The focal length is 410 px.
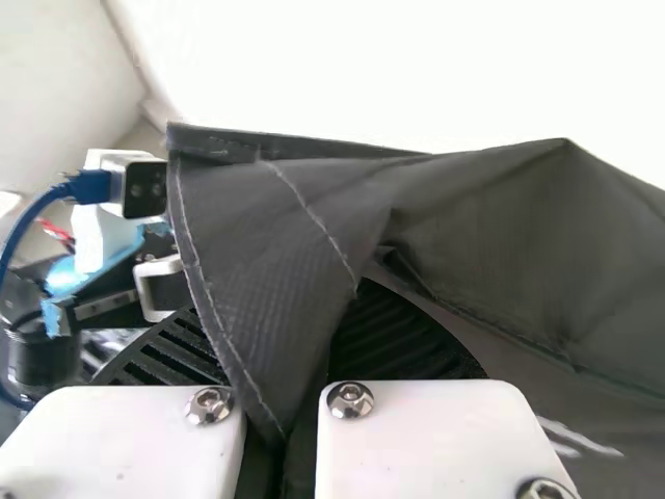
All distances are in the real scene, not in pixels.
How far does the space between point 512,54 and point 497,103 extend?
0.068 m

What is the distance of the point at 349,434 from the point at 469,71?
1.859ft

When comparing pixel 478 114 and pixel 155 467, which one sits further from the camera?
pixel 478 114

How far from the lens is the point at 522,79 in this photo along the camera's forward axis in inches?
19.33

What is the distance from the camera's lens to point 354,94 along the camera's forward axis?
0.703m

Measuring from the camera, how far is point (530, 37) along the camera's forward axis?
1.483 feet

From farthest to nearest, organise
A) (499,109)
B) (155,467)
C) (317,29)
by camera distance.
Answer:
(317,29)
(499,109)
(155,467)

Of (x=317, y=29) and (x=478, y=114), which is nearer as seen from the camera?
(x=478, y=114)

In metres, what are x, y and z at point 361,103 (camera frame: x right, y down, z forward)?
(0.048, -0.252, 0.707)

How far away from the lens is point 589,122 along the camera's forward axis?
0.467 m

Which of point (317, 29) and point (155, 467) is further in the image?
point (317, 29)

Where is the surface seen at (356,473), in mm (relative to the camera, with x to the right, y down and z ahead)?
(3, 31, 57)

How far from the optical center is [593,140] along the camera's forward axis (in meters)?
0.479

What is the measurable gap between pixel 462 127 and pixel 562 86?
154 mm

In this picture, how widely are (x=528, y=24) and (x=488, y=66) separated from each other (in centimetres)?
6.8

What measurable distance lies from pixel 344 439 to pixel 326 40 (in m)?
0.705

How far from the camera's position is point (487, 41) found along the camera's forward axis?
488 mm

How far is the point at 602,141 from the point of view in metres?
0.473

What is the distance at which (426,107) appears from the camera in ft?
2.037

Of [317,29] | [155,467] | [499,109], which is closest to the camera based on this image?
[155,467]

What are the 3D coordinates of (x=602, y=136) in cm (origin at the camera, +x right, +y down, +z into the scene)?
(31.2, -13.0, 46.9)

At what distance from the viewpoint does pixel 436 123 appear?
2.057 feet
